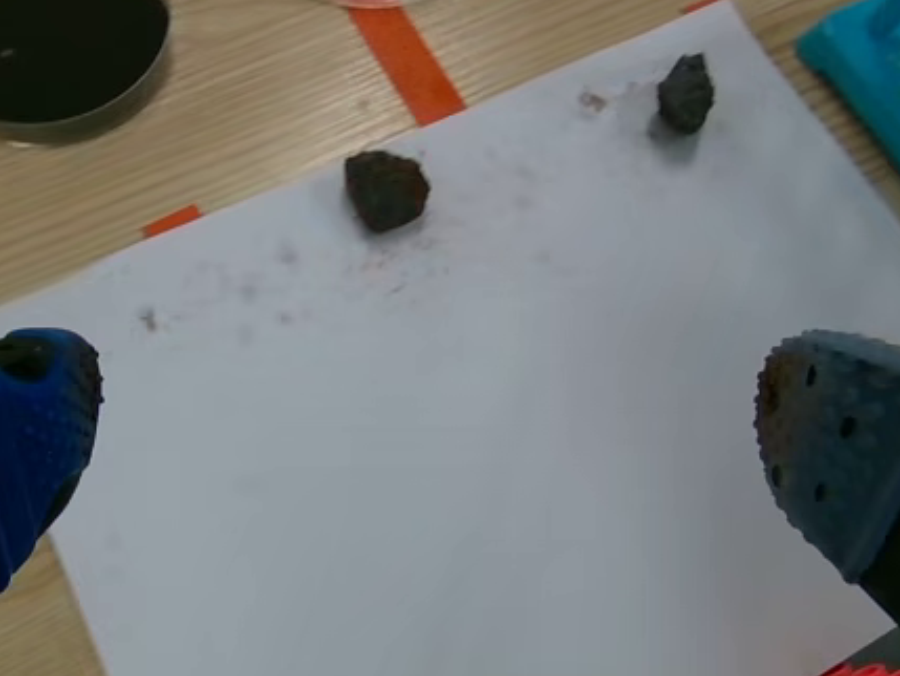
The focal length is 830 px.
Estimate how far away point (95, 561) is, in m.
0.232
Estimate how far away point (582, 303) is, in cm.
26.7
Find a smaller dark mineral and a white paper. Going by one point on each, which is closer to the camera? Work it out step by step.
Smaller dark mineral: at (387, 187), depth ≈ 26.2 cm
White paper: at (435, 561), depth ≈ 23.7 cm
Compare the depths: 23.7 < 26.2
Answer: white paper
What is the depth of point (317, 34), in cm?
29.8
